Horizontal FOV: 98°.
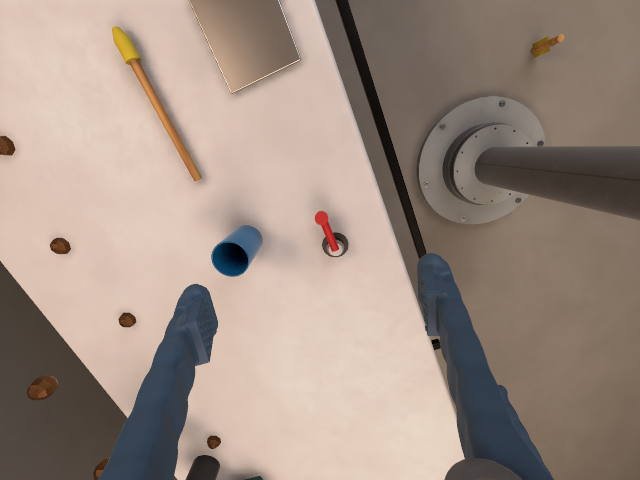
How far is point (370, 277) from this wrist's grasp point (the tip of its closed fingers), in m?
0.46

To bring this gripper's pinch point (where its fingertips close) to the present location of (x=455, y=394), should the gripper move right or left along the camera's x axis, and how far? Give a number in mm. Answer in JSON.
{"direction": "right", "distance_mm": 50}

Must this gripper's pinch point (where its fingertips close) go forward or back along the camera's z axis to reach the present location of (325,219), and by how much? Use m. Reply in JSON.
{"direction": "forward", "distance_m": 0.355}

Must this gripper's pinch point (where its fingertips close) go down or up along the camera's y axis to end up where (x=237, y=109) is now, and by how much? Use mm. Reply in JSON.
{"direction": "up", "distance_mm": 274}

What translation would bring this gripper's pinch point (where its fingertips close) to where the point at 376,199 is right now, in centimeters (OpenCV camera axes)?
(11.7, -11.3, 38.8)

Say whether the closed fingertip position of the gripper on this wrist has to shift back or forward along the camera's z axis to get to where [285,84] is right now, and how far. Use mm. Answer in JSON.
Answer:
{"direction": "forward", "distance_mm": 328}

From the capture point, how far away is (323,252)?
601mm

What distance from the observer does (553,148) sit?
0.79 metres

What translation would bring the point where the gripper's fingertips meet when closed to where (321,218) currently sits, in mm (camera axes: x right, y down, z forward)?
(6, -73, 355)

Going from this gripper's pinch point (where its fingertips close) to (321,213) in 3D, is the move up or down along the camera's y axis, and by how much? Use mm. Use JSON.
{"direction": "up", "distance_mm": 82}

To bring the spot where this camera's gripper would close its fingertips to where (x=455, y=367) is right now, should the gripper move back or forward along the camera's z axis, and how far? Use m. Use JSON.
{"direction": "back", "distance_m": 0.081}

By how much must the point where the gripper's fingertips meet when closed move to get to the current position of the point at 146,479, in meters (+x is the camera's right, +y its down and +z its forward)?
(-0.042, 0.030, -0.101)

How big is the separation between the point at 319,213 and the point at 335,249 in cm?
8.3

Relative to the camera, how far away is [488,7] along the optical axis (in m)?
1.07

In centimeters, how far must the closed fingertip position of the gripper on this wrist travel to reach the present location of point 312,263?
43.7

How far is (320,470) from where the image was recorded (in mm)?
815

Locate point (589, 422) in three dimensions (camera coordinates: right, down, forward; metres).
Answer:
(1.644, 1.114, 1.703)

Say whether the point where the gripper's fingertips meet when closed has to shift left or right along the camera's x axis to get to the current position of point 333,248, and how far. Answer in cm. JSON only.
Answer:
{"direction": "right", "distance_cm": 3.0}
